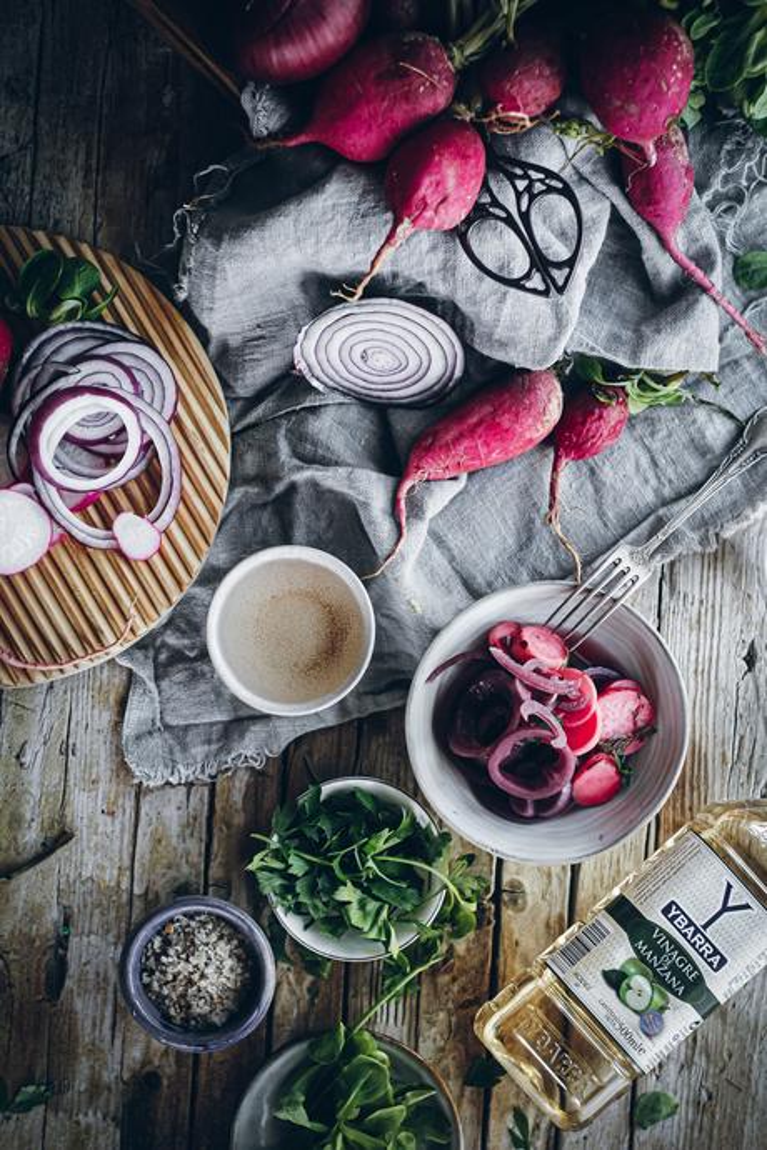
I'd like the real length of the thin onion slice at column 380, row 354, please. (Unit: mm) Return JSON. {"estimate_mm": 87}
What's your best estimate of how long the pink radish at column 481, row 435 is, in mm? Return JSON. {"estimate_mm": 137}
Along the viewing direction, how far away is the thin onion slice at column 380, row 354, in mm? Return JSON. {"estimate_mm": 854}
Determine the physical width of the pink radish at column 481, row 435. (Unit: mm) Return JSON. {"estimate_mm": 36}
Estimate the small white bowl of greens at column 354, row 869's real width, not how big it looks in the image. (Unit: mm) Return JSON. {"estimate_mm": 95}
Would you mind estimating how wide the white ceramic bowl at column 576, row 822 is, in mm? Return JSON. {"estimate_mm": 142}
